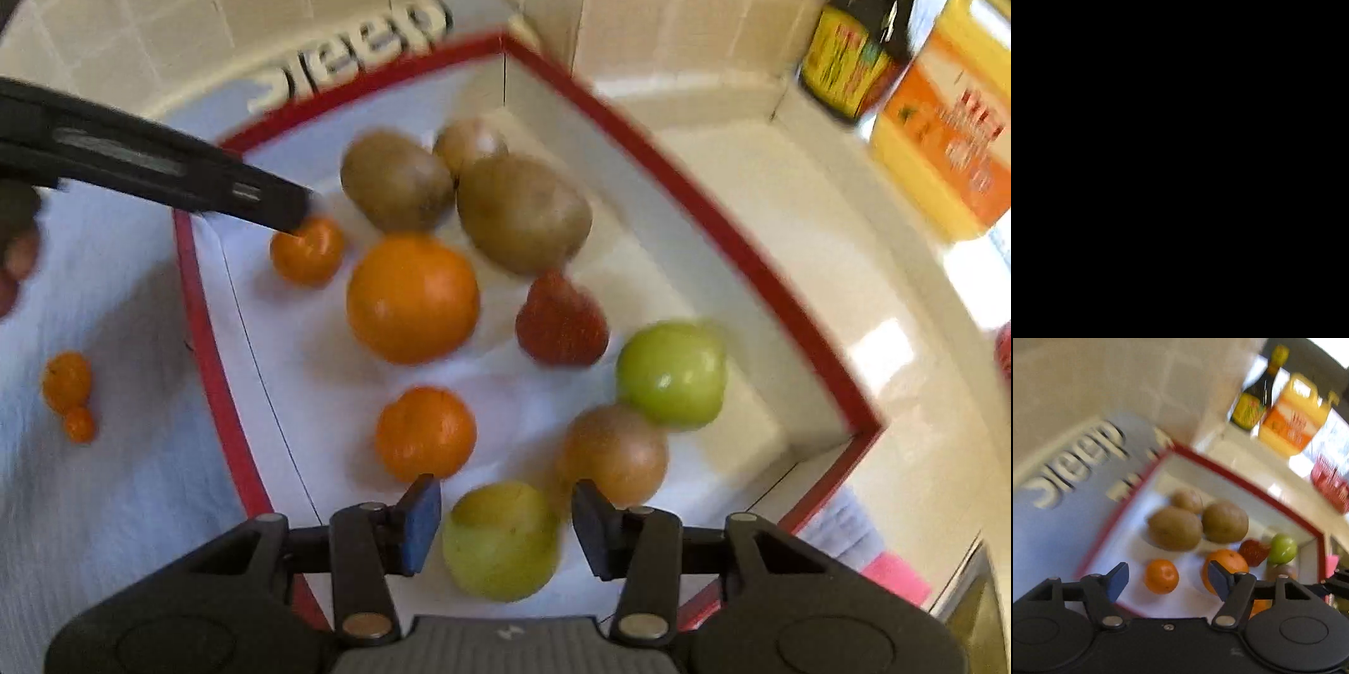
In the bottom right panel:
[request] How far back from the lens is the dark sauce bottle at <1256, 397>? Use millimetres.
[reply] About 404 mm.
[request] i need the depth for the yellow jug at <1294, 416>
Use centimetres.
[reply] 39.0 cm, roughly.
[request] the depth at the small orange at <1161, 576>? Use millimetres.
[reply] Close to 182 mm.
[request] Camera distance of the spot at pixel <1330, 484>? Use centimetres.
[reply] 42.2 cm, roughly.
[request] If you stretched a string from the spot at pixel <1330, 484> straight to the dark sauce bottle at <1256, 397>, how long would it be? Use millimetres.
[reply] Just about 312 mm.
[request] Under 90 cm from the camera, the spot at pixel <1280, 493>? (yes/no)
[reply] yes
